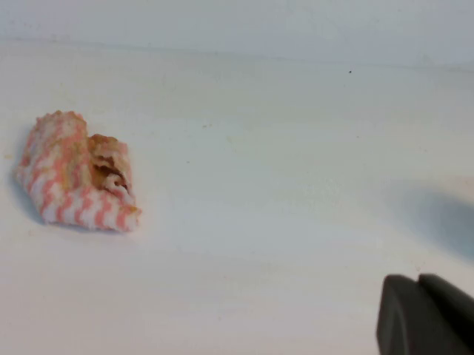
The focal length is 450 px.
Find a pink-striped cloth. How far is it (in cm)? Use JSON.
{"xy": [75, 178], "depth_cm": 32.9}
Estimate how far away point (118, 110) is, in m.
0.443
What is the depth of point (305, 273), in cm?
30.9
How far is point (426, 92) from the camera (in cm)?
53.8
